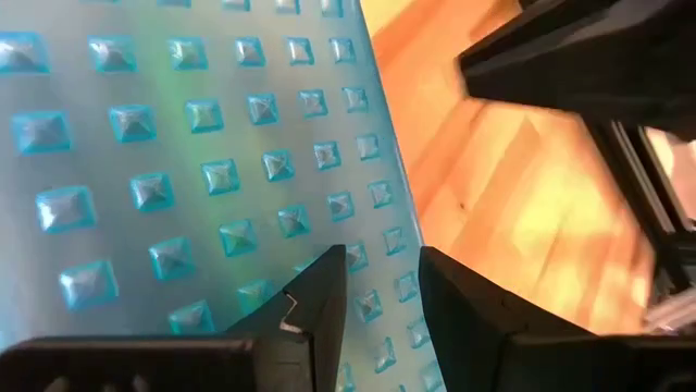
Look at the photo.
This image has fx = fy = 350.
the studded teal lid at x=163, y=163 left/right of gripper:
left
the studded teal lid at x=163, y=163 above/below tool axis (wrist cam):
up 3.4 centimetres
